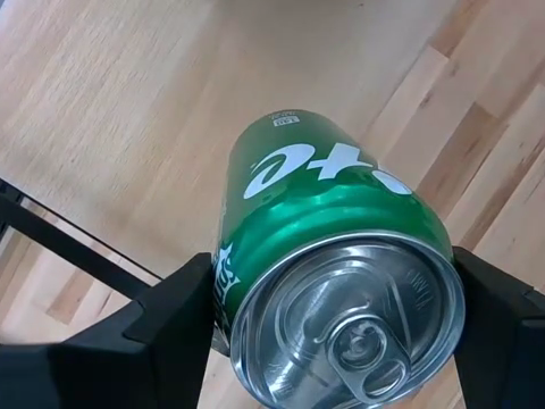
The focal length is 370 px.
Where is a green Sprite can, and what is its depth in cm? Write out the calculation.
Position in the image: (338, 293)
Endpoints: (215, 259), (451, 259)
Size in the image = 451 − 215 = 236 px
Actual size ≈ 5.2 cm
Depth = focal length × actual size / size in the image = 370 × 5.2 / 236 = 8.2 cm
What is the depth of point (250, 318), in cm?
7.5
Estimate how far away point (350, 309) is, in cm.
7.5
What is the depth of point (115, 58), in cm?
19.2
